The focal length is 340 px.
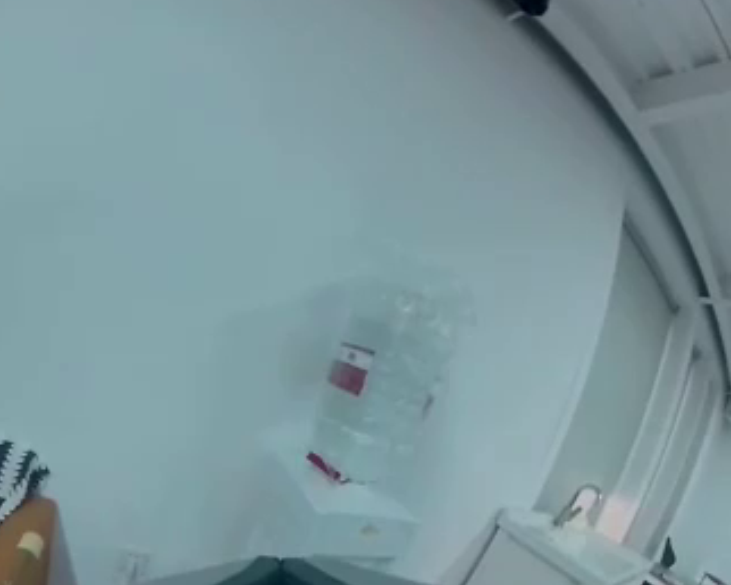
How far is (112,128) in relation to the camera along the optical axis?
0.691m

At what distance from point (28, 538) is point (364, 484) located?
68.8 cm

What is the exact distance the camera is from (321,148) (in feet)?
3.070

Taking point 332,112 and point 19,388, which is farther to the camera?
point 332,112

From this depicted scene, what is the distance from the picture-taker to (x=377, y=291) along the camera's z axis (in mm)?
838

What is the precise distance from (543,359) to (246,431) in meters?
1.184

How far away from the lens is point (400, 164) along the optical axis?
1052 mm

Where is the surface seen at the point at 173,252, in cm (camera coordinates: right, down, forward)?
(-43.7, -11.3, 73.8)

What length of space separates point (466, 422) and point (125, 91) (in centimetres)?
140.1

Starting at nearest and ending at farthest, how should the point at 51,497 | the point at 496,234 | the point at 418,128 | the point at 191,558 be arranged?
1. the point at 51,497
2. the point at 191,558
3. the point at 418,128
4. the point at 496,234

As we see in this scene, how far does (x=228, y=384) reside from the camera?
77.1 cm

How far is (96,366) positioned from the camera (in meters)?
0.627

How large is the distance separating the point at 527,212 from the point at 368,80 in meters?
0.722

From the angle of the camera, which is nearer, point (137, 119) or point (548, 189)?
point (137, 119)

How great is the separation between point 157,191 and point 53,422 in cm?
62.3

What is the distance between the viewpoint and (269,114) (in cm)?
87.5

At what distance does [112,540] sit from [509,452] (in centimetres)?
144.1

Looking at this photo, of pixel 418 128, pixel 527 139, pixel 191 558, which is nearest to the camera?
pixel 191 558

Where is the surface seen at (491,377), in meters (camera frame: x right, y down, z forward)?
(0.454, 0.282, 1.203)

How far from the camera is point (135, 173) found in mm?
710

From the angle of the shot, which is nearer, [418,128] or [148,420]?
[148,420]

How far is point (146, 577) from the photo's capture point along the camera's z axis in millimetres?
601

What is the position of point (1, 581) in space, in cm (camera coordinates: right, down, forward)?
(-62.7, 47.1, 23.3)
